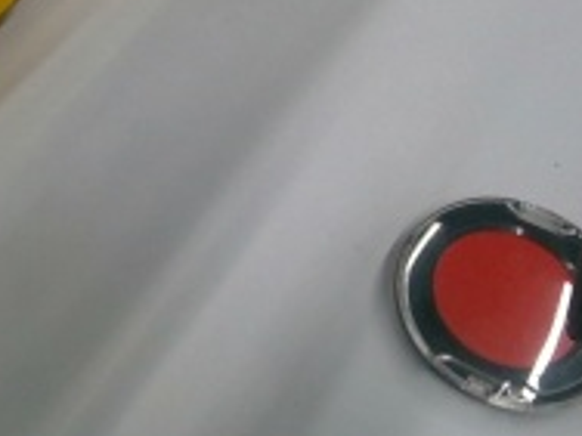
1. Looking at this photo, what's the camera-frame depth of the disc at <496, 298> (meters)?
Close to 0.20 m.
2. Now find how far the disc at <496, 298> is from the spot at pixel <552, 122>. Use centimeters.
Looks like 8 cm.
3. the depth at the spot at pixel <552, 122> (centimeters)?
I'd estimate 24 cm.
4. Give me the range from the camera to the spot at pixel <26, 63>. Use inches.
The depth is 9 in.
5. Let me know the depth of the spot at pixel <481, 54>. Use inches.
Close to 10 in.
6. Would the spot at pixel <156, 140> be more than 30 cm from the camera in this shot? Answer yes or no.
No.
